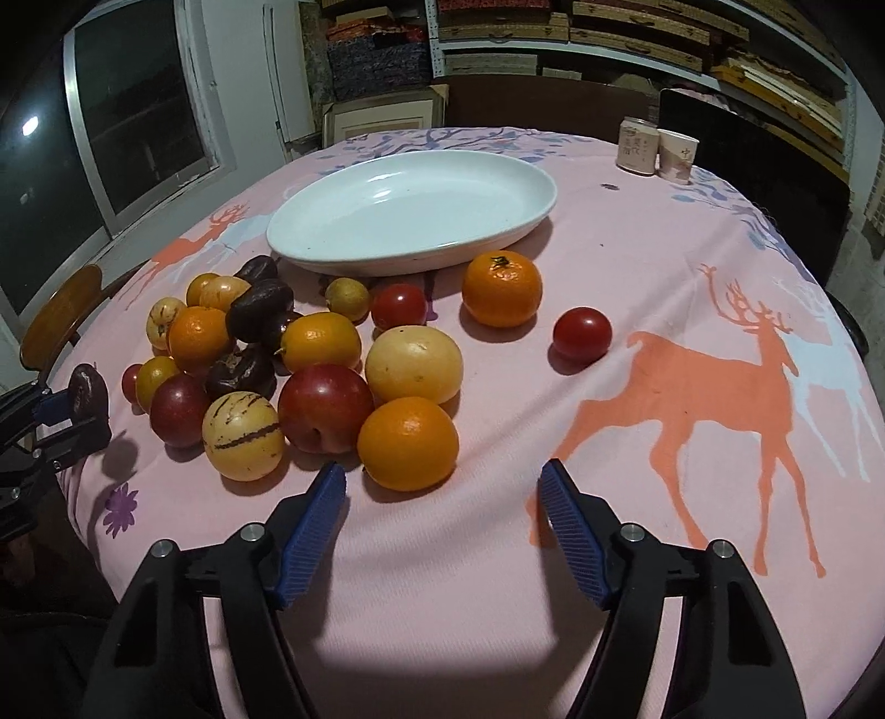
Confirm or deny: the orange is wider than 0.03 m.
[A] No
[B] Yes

[B]

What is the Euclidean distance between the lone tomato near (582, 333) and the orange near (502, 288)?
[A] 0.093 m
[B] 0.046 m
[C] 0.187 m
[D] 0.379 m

[B]

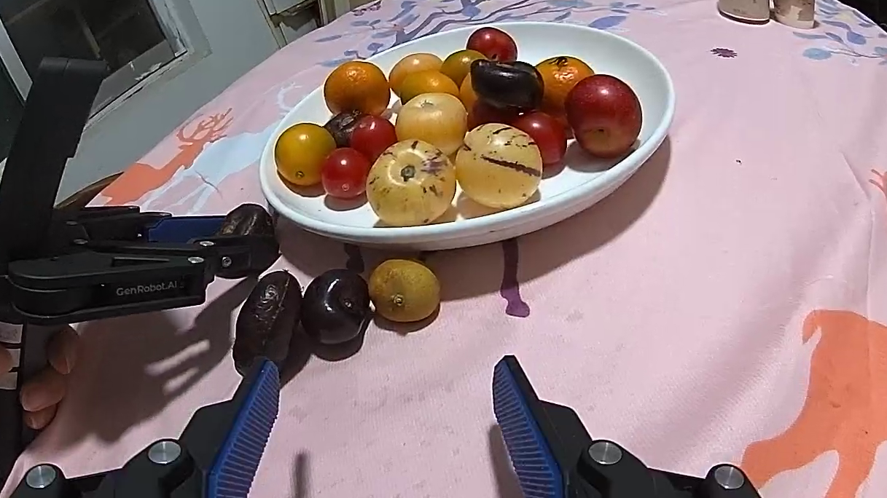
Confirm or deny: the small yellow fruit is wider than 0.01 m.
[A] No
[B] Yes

[B]

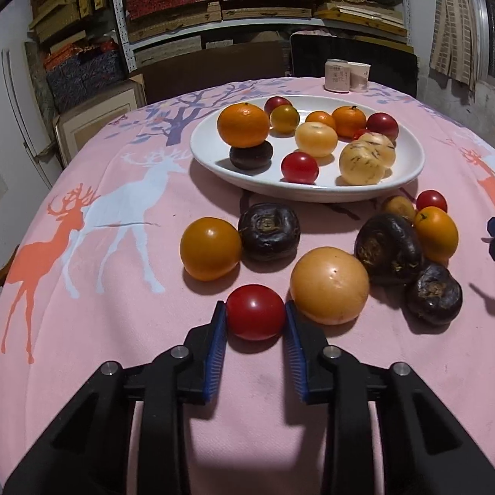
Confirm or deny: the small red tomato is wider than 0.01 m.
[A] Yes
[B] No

[A]

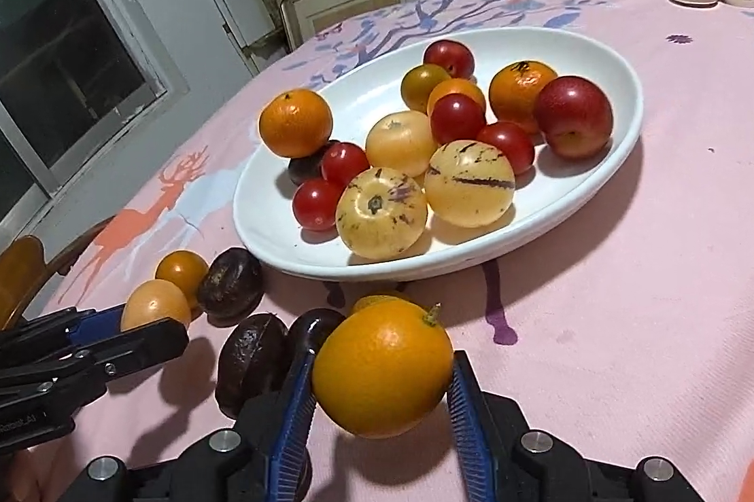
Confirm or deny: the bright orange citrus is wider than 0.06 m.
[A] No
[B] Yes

[A]

